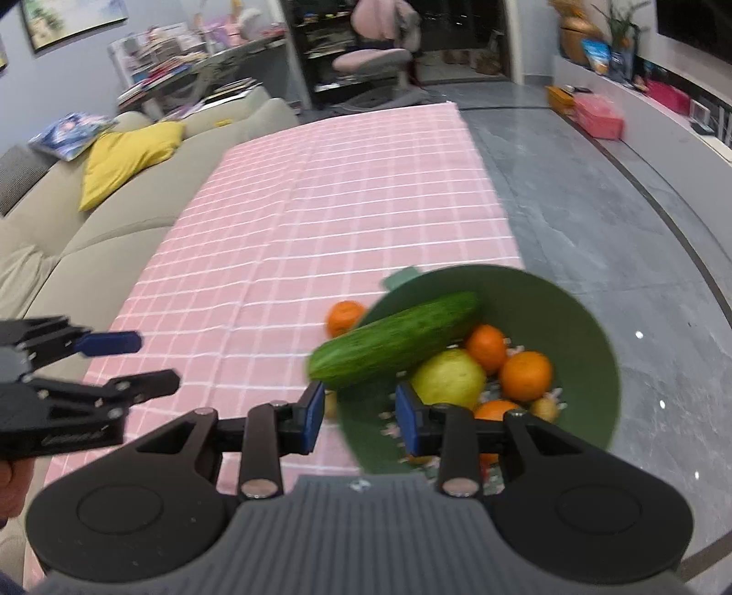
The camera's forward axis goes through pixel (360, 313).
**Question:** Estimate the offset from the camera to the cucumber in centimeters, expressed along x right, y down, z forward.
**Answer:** 2.1, 2.1, 21.7

